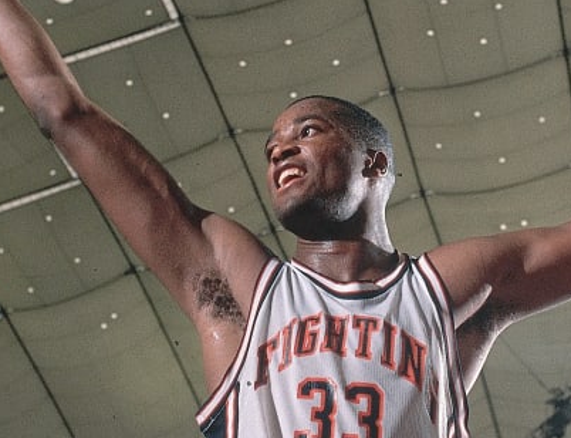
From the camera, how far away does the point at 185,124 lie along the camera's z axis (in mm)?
16511

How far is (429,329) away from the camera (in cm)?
358

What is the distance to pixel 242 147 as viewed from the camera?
16.8 meters

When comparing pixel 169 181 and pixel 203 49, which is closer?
pixel 169 181

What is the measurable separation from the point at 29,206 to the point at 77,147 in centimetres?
1360

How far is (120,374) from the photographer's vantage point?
19.2 metres

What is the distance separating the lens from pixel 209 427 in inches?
136

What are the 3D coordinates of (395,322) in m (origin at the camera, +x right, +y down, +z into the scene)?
(0.29, 0.27, 3.53)

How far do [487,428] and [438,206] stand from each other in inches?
158

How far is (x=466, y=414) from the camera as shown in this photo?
360 centimetres

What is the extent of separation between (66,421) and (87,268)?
2920mm

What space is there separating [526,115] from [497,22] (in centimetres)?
154

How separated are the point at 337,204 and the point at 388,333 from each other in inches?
19.8

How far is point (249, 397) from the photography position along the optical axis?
3.41 metres

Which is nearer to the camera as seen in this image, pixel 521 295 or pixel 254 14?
pixel 521 295

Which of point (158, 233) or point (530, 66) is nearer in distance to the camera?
point (158, 233)

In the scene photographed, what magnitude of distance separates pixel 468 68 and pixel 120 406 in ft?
24.2

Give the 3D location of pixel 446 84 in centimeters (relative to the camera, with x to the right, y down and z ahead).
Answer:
(199, -166, 1625)

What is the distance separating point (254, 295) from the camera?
143 inches

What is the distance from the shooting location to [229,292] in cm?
373

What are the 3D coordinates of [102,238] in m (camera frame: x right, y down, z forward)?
(-2.42, 0.25, 17.74)
